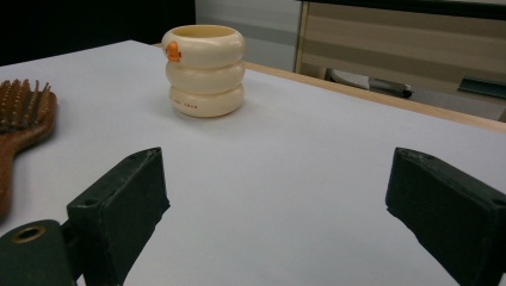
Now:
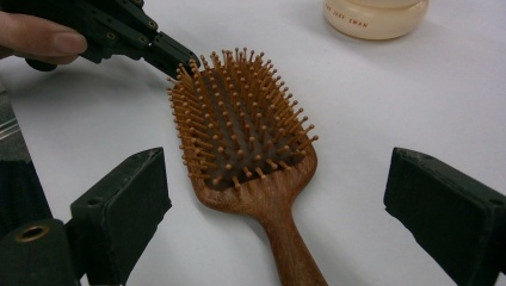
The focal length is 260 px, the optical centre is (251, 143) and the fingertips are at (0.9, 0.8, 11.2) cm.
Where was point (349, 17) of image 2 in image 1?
[183, 102]
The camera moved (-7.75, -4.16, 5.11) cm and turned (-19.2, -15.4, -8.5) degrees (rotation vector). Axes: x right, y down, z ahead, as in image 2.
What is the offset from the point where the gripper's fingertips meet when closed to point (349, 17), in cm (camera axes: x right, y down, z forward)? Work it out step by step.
Same point in image 1: (183, 102)
Lens distortion: small
With the camera's turn undone = (183, 102) rotated by (19.2, 15.4, 8.5) degrees = (265, 1)
Disparity in x = 265 - 349 = -84 px
Pixels from centre = 265 - 251 = 14 px
Depth = (focal length · move right - pixels from centre · move ahead) / disparity = (260 · (-7.75) - 14 · 5.11) / (-84) = (-2015 - 71.54) / (-84) = -2086.54 / (-84) = 24.8 cm
Right of the camera ≈ 9.4 cm
Down from the camera ≈ -12.3 cm
From the fingertips = (right, down, depth) - fingertips = (9.4, -12.3, 24.8) - (0.9, 0.8, 11.2) = (8.5, -13.1, 13.6) cm
Between the fingers? no
